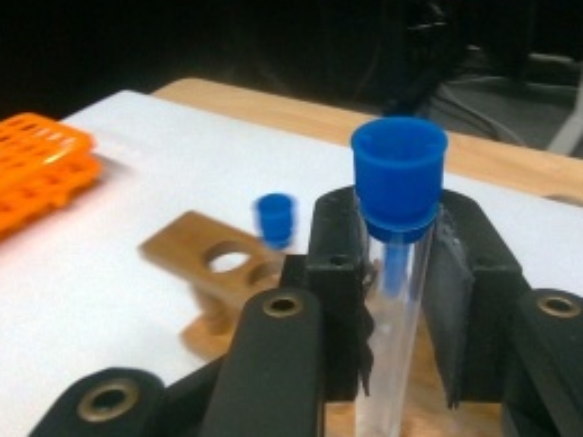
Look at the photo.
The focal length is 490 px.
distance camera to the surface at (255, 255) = 0.23 metres
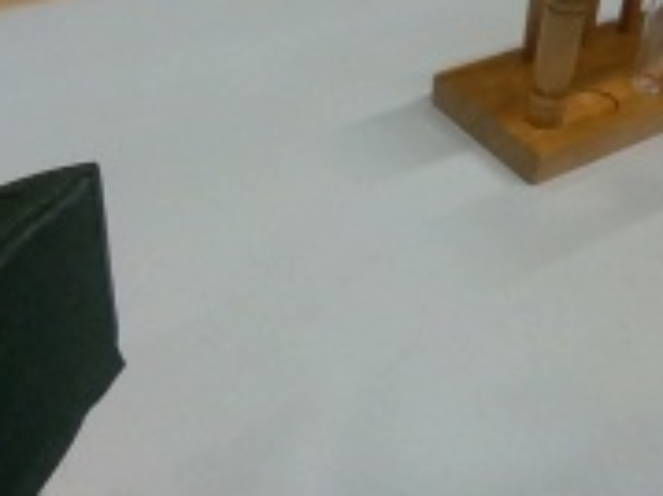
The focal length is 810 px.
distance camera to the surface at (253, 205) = 0.29 metres
